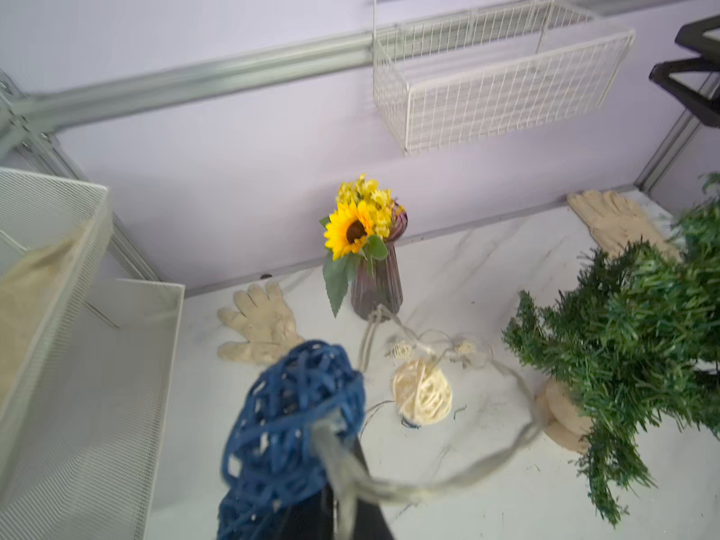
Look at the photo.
Prompt: How far is the spot at (436, 340) from me, looking through this camera?
Options: 0.256 m | 0.840 m | 0.380 m | 0.565 m
Response: 0.565 m

Prompt: how far between the spot at (620, 313) and the spot at (276, 323)
Options: 1.689 m | 0.920 m | 0.501 m | 0.273 m
Response: 0.501 m

Prompt: Roughly how far is the spot at (436, 340) from the spot at (196, 111) in the actual scene?
Options: 0.987 m | 0.525 m
Response: 0.525 m

Prompt: Depth to the spot at (276, 323), please.
Options: 0.839 m | 0.587 m
Response: 0.587 m

